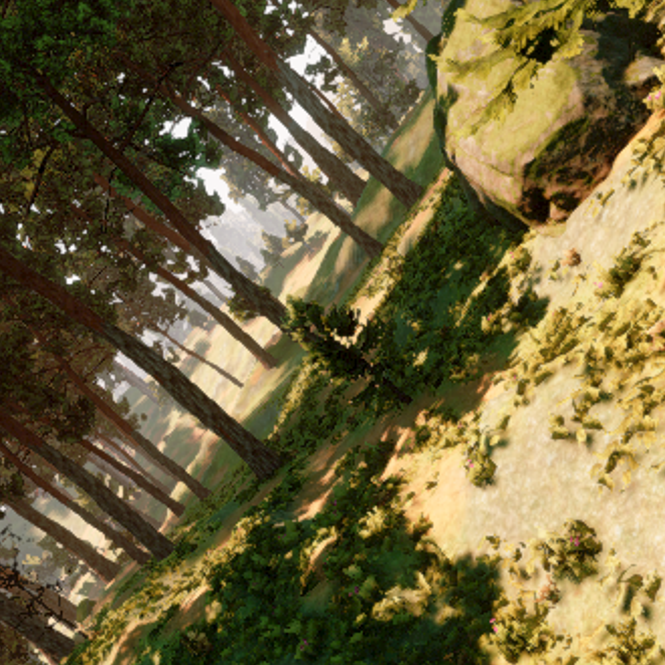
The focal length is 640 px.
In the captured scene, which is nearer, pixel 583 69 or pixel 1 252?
pixel 583 69

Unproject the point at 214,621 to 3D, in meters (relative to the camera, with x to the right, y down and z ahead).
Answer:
(-2.54, 6.22, 13.05)

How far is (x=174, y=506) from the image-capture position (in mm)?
41841

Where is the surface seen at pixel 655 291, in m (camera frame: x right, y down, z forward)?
(3.78, -0.43, 7.97)

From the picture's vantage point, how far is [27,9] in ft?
57.8

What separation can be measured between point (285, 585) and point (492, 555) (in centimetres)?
504

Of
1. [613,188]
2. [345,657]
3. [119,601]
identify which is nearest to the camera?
[345,657]

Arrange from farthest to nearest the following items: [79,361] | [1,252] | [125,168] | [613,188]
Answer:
[79,361] > [125,168] > [1,252] > [613,188]

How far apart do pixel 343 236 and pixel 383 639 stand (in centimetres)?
4427

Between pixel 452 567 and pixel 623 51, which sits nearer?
pixel 452 567

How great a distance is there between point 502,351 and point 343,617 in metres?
5.81

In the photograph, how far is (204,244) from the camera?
21.3m

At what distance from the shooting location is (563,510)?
313 inches

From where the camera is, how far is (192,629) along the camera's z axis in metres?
13.3

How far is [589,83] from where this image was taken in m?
11.2

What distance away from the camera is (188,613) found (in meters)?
13.9

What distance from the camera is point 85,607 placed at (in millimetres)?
47294

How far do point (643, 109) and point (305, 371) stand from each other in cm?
2242

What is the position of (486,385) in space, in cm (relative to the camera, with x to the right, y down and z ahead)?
(286, 108, 1231)

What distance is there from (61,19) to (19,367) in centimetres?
2604

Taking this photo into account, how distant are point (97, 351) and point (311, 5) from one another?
140 feet

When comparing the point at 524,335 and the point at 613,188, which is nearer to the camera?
the point at 613,188

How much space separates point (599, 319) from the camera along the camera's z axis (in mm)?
8479
